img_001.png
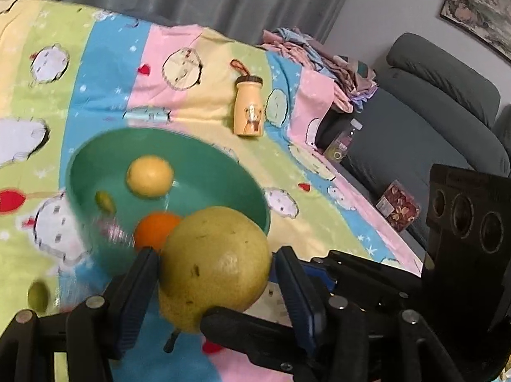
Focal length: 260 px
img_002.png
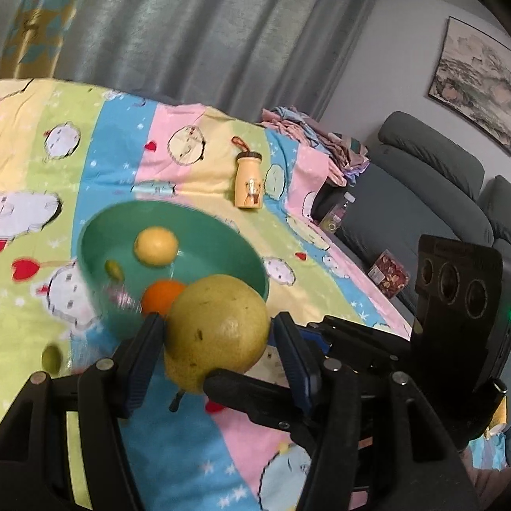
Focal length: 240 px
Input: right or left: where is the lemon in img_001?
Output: left
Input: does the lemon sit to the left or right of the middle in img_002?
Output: left
